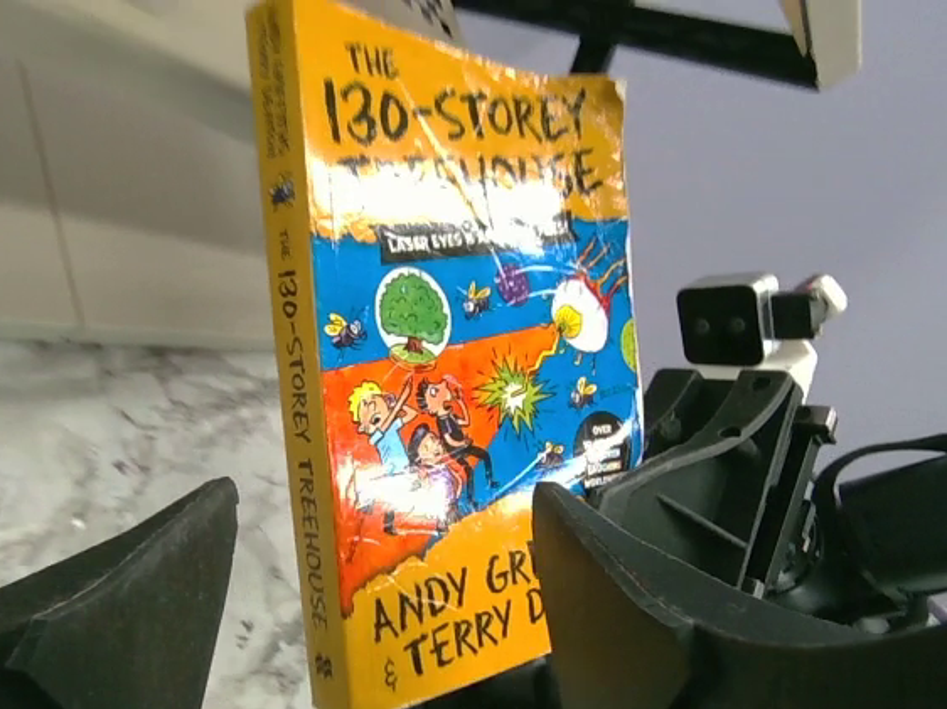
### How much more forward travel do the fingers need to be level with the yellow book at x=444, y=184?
Roughly 10.1 centimeters

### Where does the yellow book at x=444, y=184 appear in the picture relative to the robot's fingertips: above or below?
Above

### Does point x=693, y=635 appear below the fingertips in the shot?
Yes

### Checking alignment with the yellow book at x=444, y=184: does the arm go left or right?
Right

